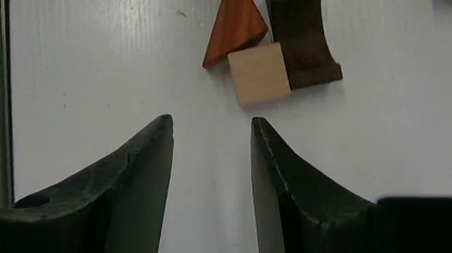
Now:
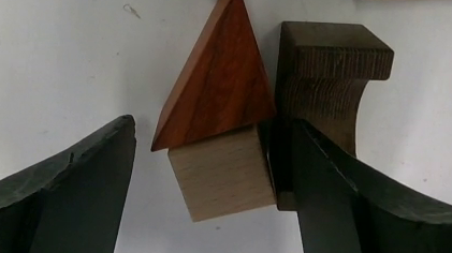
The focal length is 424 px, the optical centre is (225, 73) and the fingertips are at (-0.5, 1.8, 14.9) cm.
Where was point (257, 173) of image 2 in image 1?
[274, 65]
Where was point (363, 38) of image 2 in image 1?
out of view
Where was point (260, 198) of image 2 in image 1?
[280, 81]
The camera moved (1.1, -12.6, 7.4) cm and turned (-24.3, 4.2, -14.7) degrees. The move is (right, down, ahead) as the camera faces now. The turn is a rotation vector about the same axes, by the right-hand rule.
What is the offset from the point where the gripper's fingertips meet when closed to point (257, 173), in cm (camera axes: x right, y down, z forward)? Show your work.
Match in image 1: (274, 65)
Lens distortion: small
Corrected for the turn = (274, 65) rotated by (24.3, -4.2, 14.7) degrees = (271, -115)
Parallax in y = -115 - 173 = -288 px
Pixels from centre = -115 - 73 = -188 px
Depth = (focal length × move down - pixels from centre × move ahead) / parallax = (424 × (-12.6) - (-188) × 7.4) / (-288) = (-5342.4 - (-1391.2)) / (-288) = -3951.2 / (-288) = 13.7 cm
Right of the camera = (x - centre x) × depth / focal length = (257 - 225) × 13.7 / 424 = 1.0 cm
Down from the camera = (y - centre y) × depth / focal length = (173 - 73) × 13.7 / 424 = 3.2 cm
Offset = (right, down, depth) - fingertips = (1.0, 3.2, 13.7) - (-0.5, 1.8, 14.9) = (1.5, 1.4, -1.2) cm
If I closed now, would that point be between the fingertips? yes
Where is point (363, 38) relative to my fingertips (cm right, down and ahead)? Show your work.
Match in image 1: out of view, so can't triangulate
Depth ≈ 13.3 cm
Right of the camera = (x - centre x) × depth / focal length = (363 - 225) × 13.3 / 424 = 4.3 cm
Down from the camera = (y - centre y) × depth / focal length = (38 - 73) × 13.3 / 424 = -1.1 cm
Offset = (right, down, depth) - fingertips = (4.3, -1.1, 13.3) - (-0.5, 1.8, 14.9) = (4.8, -2.9, -1.6) cm
If I closed now, would that point be between the fingertips? no
